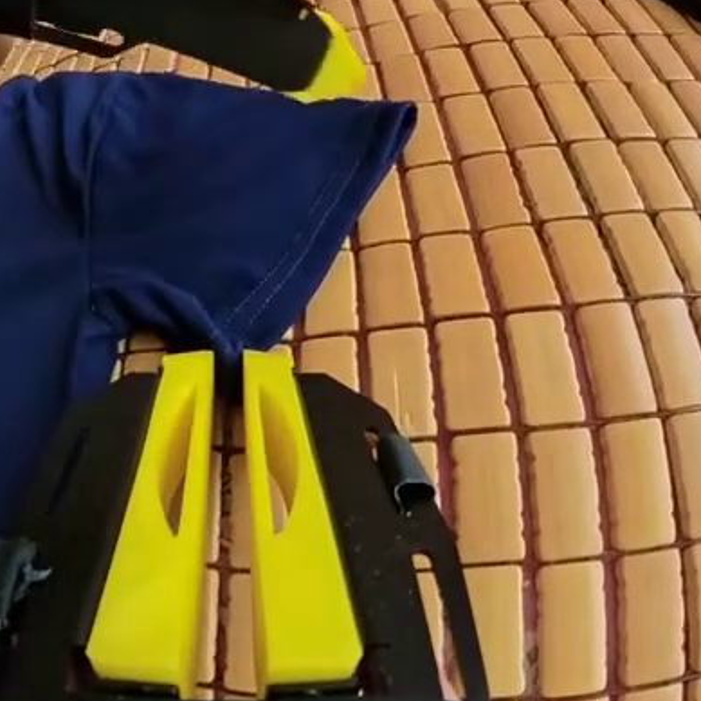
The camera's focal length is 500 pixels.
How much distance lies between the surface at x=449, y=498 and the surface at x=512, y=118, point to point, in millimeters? Looks like 168 mm.
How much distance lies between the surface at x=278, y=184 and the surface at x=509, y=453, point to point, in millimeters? Looks like 140 mm.
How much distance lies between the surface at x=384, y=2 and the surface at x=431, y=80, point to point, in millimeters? Looks like 87 mm.
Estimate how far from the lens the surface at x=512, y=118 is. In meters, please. It's 0.216 m away.
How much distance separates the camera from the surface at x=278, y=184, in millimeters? Depth: 208 mm.
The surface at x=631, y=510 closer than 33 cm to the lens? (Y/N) Y.
